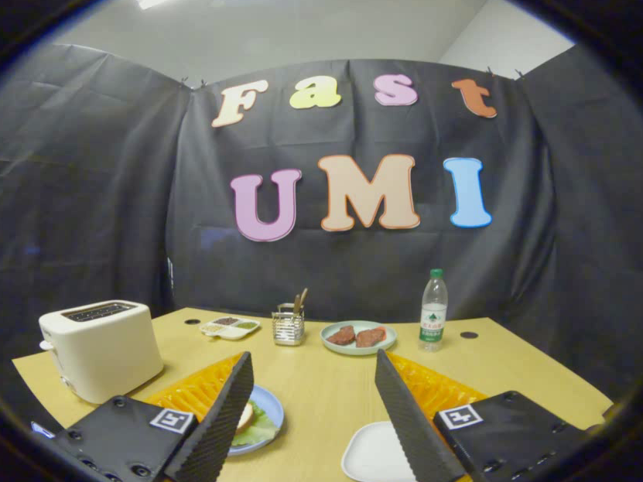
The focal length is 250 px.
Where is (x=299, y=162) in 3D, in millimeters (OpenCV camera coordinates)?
(-94, -398, 1062)

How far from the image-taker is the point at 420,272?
927 millimetres

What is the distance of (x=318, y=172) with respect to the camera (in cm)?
103.8

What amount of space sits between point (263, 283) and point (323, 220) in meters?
0.394

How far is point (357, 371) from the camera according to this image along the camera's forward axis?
495mm

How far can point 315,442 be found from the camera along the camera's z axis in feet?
0.835

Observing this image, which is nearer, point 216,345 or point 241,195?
point 216,345

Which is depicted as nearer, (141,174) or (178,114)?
(141,174)

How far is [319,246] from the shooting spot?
1.016m

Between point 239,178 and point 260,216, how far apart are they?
0.815 ft

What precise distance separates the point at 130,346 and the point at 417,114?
1.347m

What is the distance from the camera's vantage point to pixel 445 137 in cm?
93.7

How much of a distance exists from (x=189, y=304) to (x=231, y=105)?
124.2 cm

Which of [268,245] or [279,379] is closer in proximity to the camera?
[279,379]

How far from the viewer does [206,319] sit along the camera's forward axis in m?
0.851

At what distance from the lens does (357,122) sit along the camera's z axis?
1.027m

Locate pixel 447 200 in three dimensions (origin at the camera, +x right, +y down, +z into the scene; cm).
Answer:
(50.3, -19.2, 91.9)

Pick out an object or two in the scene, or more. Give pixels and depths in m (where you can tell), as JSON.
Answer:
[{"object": "leafy greens", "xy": [261, 427], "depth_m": 0.266}, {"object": "small divided dish", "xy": [230, 326], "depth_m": 0.748}, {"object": "metal utensil holder", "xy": [287, 327], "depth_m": 0.670}, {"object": "white tray", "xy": [378, 452]}, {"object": "white toaster", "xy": [100, 350]}, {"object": "water bottle", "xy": [433, 310]}]
